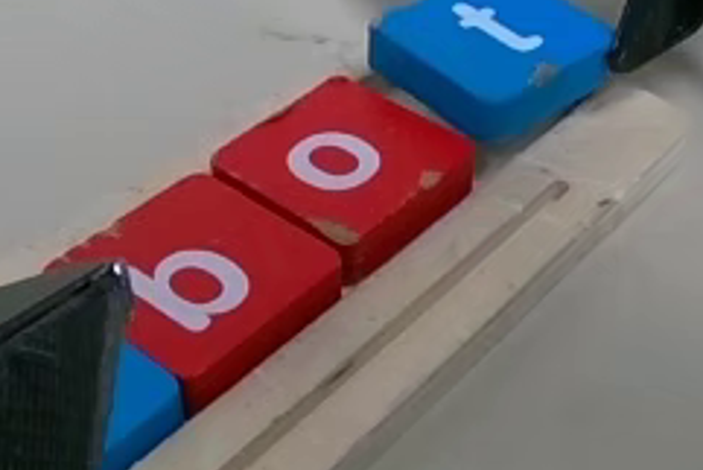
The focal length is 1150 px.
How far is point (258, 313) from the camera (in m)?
0.150
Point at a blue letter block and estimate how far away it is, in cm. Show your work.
Position in the image: (497, 54)
Edge pixels: (417, 0), (573, 104)
Size in the image = sqrt((573 - 417)^2 + (104 - 0)^2) = 187 px
Physical size: about 3.2 cm
Distance = focal length * physical size / size in the image = 1150 * 3.2 / 187 = 19.7 cm
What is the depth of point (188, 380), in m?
0.142
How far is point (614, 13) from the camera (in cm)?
23.5
